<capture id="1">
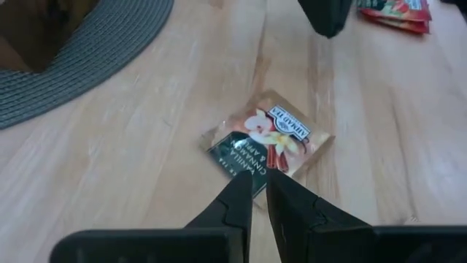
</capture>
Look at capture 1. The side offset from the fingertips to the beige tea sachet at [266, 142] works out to 1.1 cm right.
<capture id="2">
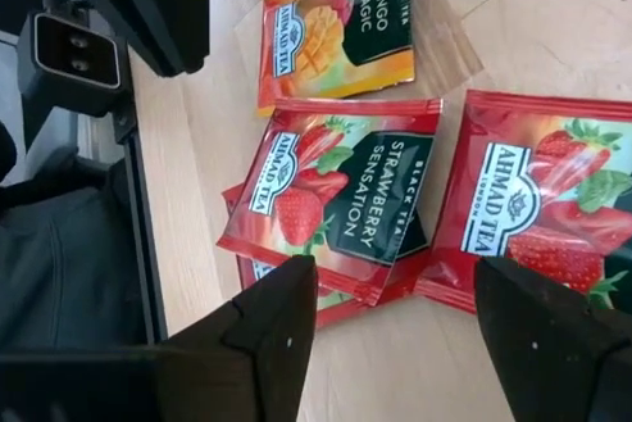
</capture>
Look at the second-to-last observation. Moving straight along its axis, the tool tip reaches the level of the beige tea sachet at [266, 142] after 5.6 cm.
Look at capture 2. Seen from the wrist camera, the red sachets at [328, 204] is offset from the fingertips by 2.0 cm left.
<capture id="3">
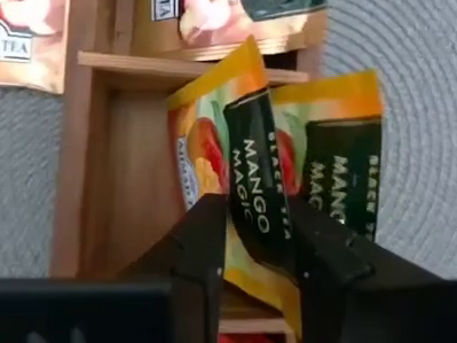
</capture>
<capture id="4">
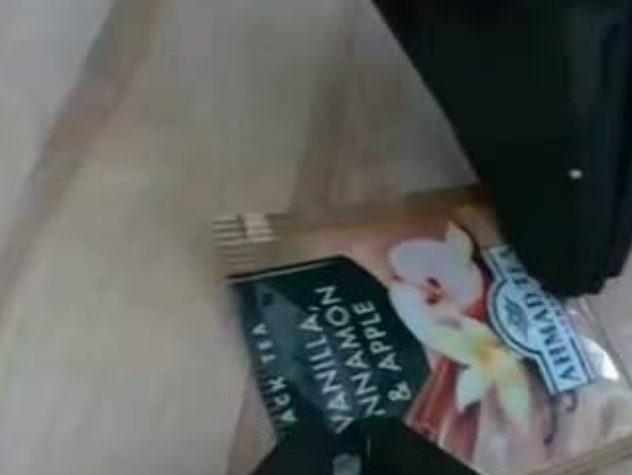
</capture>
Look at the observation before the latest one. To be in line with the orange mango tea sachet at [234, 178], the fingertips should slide 0.5 cm left.
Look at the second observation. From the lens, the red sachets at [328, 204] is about 14.1 cm away.
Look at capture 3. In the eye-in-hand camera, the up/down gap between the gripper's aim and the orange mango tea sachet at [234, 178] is 1.2 cm up.
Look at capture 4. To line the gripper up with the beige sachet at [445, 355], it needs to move 1.9 cm right.
